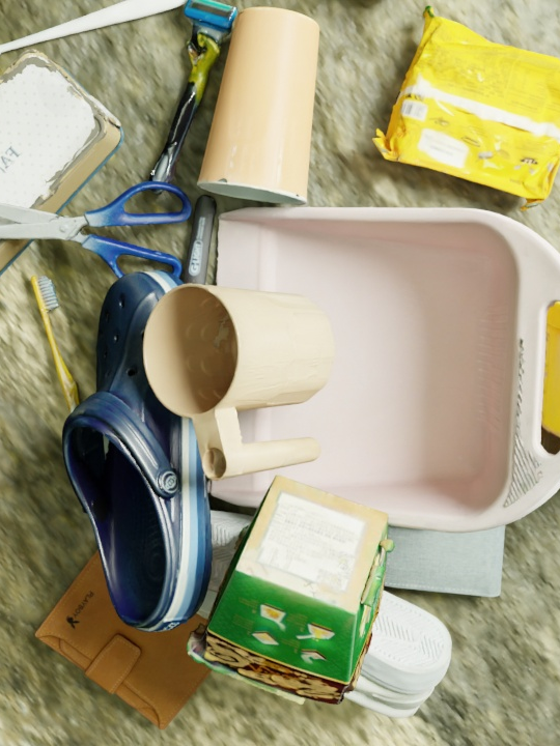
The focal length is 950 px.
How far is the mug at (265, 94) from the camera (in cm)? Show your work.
Edges: (279, 8), (251, 200)
True span parallel to the image plane ≈ 13.6 cm
Apparent span = √((279 − 251)² + (200 − 8)²) = 194 px
Distance = focal length × true span / apparent span = 950 × 13.6 / 194 = 66.6 cm
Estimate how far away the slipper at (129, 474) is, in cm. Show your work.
Edges: (111, 284), (164, 631)
True span parallel to the image plane ≈ 24.4 cm
Apparent span = √((164 − 111)² + (631 − 284)²) = 351 px
Distance = focal length × true span / apparent span = 950 × 24.4 / 351 = 66.0 cm
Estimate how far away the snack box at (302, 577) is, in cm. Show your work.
Edges: (334, 495), (264, 685)
True span parallel to the image plane ≈ 13.3 cm
Apparent span = √((334 − 264)² + (685 − 495)²) = 202 px
Distance = focal length × true span / apparent span = 950 × 13.3 / 202 = 62.5 cm
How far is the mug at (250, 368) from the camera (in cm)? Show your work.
Edges: (216, 286), (216, 480)
True span parallel to the image plane ≈ 12.8 cm
Apparent span = 480 − 286 = 194 px
Distance = focal length × true span / apparent span = 950 × 12.8 / 194 = 62.7 cm
